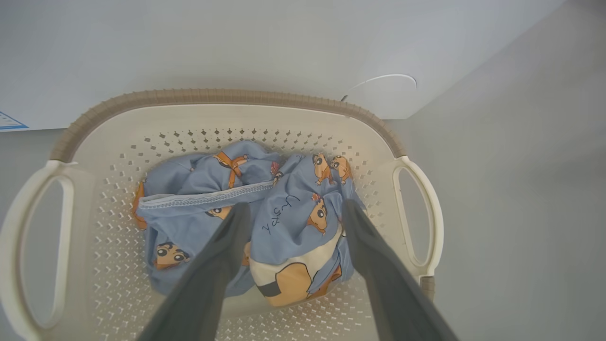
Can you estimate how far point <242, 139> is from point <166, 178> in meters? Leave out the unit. 0.083
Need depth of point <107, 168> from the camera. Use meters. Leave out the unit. 0.183
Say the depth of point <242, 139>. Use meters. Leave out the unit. 0.247
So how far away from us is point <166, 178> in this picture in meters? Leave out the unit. 0.230
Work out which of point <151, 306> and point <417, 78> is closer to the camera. point <151, 306>
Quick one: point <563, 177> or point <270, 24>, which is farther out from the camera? point <563, 177>
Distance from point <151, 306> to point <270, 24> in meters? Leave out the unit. 0.276
